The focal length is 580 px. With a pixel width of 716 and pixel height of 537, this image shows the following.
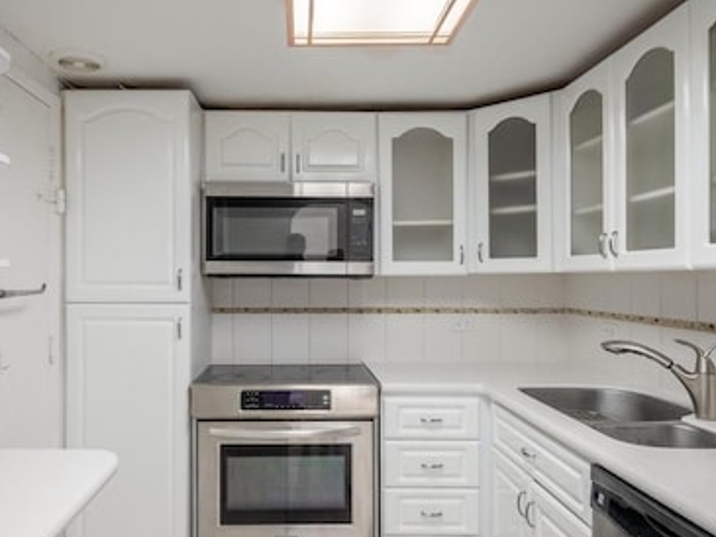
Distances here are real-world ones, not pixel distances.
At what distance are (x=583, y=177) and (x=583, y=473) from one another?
47.8 inches

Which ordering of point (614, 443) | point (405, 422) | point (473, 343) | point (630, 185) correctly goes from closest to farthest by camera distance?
1. point (614, 443)
2. point (630, 185)
3. point (405, 422)
4. point (473, 343)

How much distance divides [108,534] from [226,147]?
1735 mm

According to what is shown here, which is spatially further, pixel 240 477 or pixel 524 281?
pixel 524 281

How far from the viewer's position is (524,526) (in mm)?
1976

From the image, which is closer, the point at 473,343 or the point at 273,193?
the point at 273,193

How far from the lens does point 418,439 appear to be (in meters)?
2.39

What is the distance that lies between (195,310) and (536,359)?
1.75m

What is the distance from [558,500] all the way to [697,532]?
0.62 metres

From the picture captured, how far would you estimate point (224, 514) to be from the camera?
2273mm

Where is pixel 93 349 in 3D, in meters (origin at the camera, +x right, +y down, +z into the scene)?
(-1.09, 0.33, 2.27)

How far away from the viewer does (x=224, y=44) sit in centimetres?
202

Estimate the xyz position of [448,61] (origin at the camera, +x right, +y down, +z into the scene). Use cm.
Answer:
(32, -76, 223)

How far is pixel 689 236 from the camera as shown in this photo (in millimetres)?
1670

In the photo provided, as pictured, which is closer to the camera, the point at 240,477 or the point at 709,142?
the point at 709,142

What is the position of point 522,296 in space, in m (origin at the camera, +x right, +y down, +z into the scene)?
(0.83, 0.15, 3.07)

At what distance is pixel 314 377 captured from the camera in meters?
2.49

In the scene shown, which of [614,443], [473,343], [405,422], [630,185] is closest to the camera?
[614,443]

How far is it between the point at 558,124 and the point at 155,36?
1641 mm

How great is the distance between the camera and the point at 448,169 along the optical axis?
2.76 meters

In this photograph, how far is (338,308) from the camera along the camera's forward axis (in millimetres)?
2954

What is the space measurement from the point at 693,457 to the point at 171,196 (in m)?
1.97

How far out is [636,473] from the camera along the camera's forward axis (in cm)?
134
